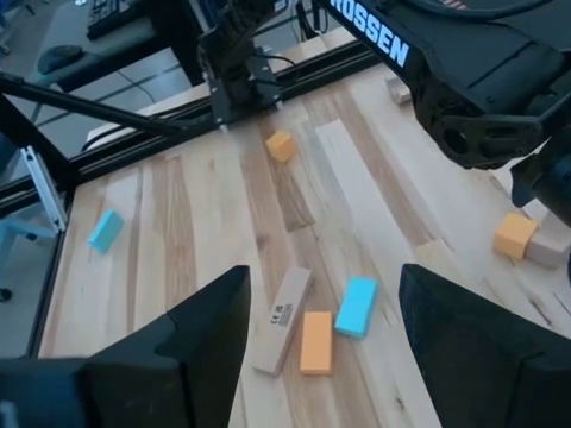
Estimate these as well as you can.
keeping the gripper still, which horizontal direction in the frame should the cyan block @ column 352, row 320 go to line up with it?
Left.
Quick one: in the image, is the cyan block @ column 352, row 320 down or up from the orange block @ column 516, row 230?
Down.
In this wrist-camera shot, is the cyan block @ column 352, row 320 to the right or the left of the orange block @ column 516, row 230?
Left.
